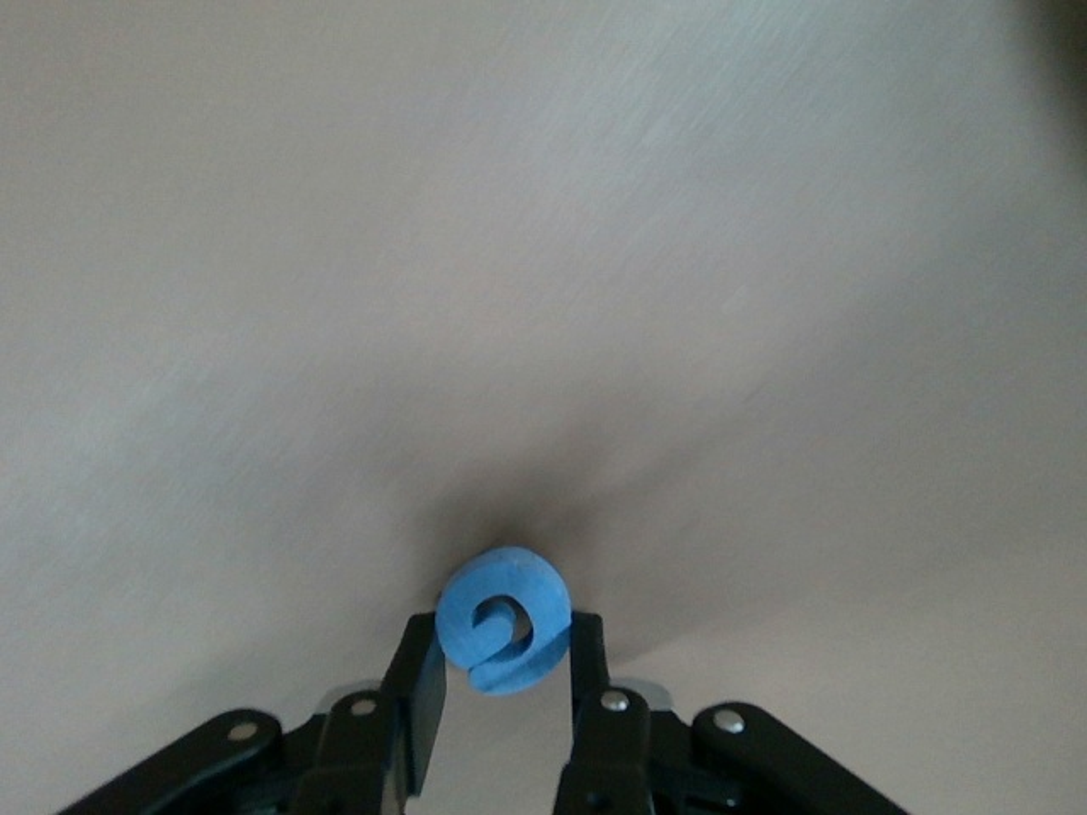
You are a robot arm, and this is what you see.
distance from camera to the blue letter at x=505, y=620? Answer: 14.6 cm
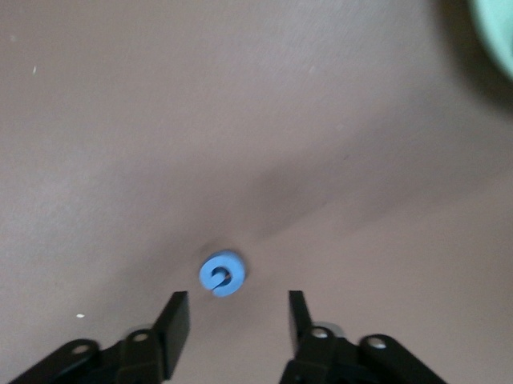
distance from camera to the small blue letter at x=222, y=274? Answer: 22.5 cm
